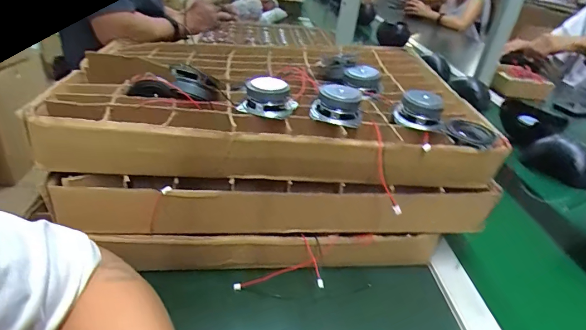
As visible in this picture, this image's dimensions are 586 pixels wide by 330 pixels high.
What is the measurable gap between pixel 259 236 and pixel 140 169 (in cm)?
13.6

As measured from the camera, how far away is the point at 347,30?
1.007 metres

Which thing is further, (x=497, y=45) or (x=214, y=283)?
(x=497, y=45)

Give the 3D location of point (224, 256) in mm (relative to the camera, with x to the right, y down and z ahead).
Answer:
(-73, 97, 408)

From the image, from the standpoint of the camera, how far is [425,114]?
15.78 inches

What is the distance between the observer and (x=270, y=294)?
408mm

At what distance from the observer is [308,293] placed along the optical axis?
41.0 cm

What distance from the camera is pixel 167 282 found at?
407mm

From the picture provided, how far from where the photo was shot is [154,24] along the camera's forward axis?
74.3cm

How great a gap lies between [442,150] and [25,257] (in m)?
0.347

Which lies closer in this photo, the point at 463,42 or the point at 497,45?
the point at 497,45

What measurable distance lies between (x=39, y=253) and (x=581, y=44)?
1377mm

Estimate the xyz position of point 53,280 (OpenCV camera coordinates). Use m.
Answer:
(-0.165, 0.080, 0.265)

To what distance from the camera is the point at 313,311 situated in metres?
0.415

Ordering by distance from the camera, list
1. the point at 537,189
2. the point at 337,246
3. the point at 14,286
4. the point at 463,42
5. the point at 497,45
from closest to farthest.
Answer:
the point at 14,286 < the point at 337,246 < the point at 537,189 < the point at 497,45 < the point at 463,42

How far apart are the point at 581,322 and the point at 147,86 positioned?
1.676ft

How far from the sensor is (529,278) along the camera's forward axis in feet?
1.370

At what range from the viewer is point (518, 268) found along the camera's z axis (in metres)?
0.417

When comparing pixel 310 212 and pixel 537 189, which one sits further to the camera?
pixel 537 189

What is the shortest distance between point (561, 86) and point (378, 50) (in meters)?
1.201

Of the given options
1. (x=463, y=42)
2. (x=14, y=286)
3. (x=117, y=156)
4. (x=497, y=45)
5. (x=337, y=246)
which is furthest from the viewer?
(x=463, y=42)

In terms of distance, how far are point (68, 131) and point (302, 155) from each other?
0.656 ft

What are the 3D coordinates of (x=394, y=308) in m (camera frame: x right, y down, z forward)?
(0.111, 0.157, 0.421)
